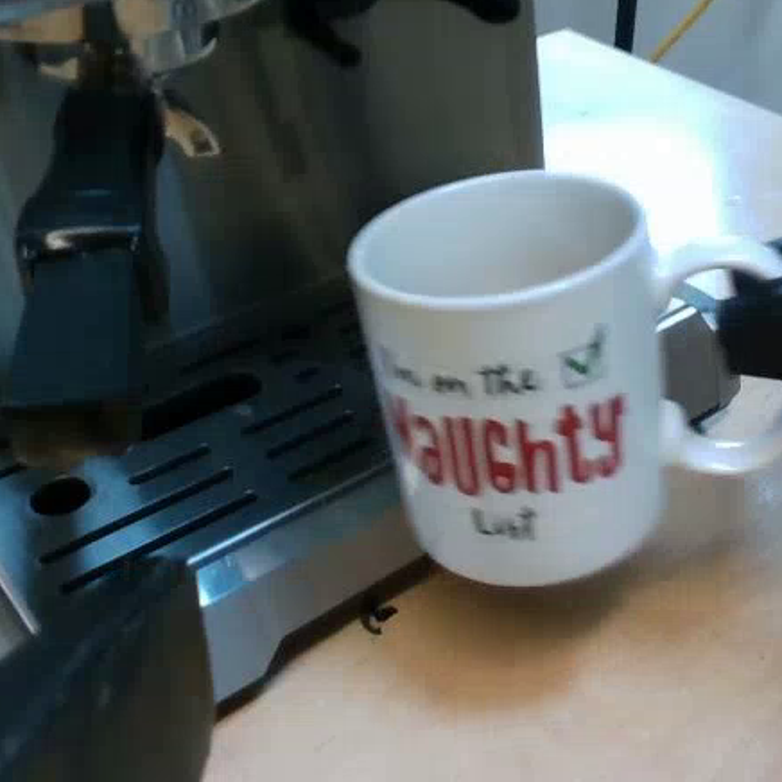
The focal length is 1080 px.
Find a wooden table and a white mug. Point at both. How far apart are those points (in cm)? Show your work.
Wooden table: pixel (738, 639), depth ~ 38.8 cm
White mug: pixel (504, 370), depth ~ 26.4 cm
Offset in the image plane ~ 12.6 cm
Depth offset = 38.8 - 26.4 = 12.4 cm
Distance = sqrt(offset in the image plane**2 + depth offset**2) = sqrt(12.6**2 + 12.4**2) = 17.7 cm
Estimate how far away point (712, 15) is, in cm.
149.8
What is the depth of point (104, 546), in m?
0.341
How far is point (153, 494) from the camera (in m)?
0.358
